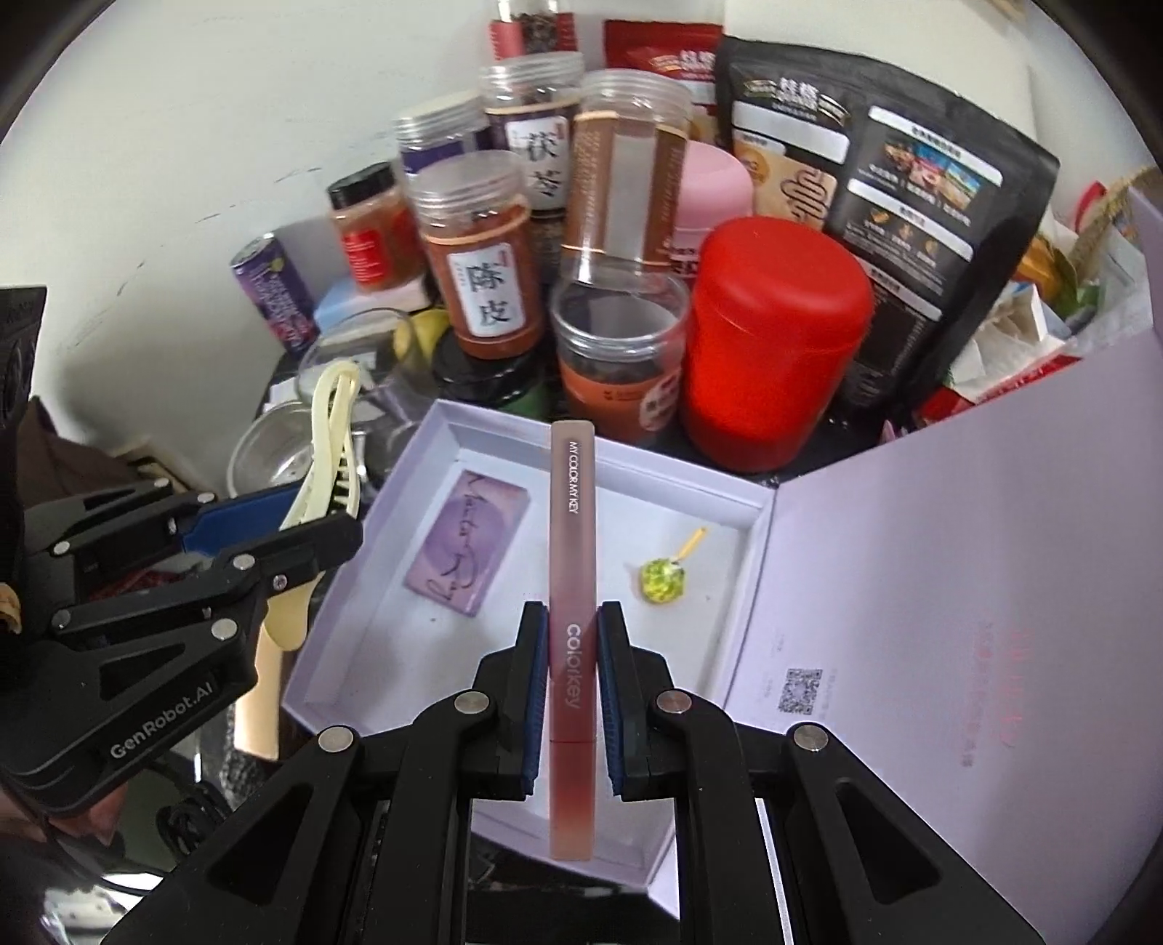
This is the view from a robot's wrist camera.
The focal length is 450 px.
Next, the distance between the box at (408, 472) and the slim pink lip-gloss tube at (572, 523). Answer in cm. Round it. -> They're about 19 centimeters apart.
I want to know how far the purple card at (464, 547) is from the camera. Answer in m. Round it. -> About 0.27 meters from the camera.
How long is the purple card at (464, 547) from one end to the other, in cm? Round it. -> About 9 centimeters, I think.
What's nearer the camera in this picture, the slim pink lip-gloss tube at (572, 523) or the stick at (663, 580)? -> The closer one is the slim pink lip-gloss tube.
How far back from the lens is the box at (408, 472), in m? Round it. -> I'd say 0.27 meters.
